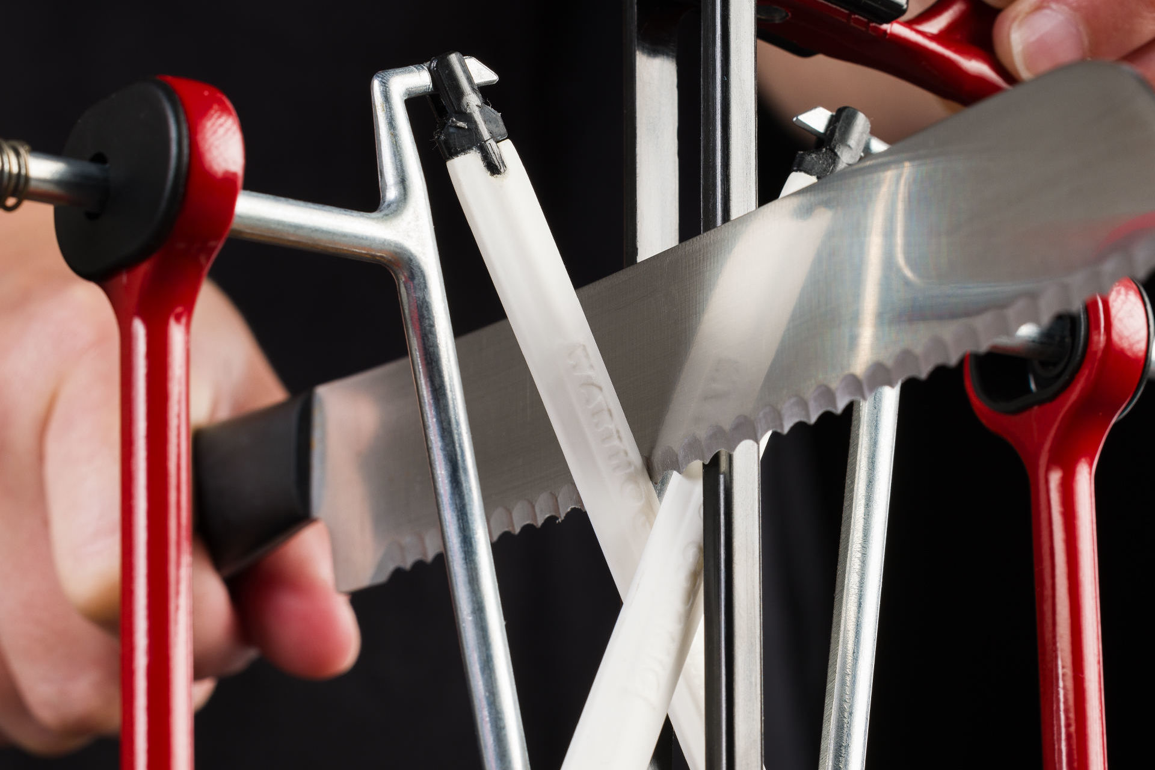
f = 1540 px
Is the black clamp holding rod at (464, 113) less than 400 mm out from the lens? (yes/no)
yes
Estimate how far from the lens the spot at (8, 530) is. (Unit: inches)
Roughly 9.2 in.
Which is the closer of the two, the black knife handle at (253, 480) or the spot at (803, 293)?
Looks like the spot at (803, 293).
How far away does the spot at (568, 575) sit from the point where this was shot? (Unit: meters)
About 0.291 m.
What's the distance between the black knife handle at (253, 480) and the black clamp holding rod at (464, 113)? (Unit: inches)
They're about 3.0 in apart.
